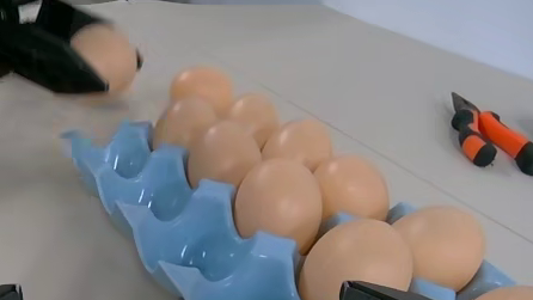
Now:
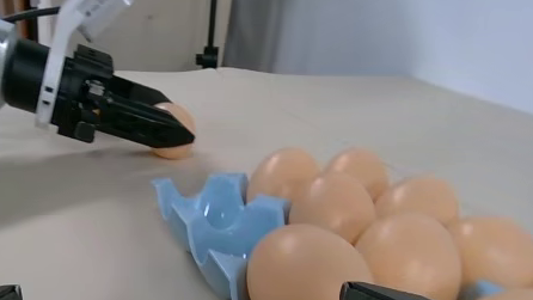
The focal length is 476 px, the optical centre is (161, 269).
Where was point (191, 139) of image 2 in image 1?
[102, 87]
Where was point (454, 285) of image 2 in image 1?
[317, 216]
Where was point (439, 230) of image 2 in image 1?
[305, 171]
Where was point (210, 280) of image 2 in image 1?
[121, 225]
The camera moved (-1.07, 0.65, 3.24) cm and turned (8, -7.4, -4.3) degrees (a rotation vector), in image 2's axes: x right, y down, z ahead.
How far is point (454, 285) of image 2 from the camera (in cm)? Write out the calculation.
Match in image 1: (317, 216)
Lens distortion: small
Corrected for the turn = (317, 216) rotated by (-8, 7.4, 4.3) degrees = (389, 296)
Parallax in x = 389 - 454 = -65 px
Pixels from centre = 389 - 161 = 228 px
Depth = (focal length * move right - pixels from centre * move ahead) / parallax = (476 * (-1.07) - 228 * 3.24) / (-65) = (-509.32 - 738.72) / (-65) = -1248.04 / (-65) = 19.2 cm
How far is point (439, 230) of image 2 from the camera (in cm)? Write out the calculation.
Match in image 1: (305, 171)
Lens distortion: small
Corrected for the turn = (305, 171) rotated by (-8, 7.4, 4.3) degrees = (377, 249)
Parallax in x = 377 - 439 = -62 px
Pixels from centre = 377 - 161 = 216 px
Depth = (focal length * move right - pixels from centre * move ahead) / parallax = (476 * (-1.07) - 216 * 3.24) / (-62) = (-509.32 - 699.84) / (-62) = -1209.16 / (-62) = 19.5 cm
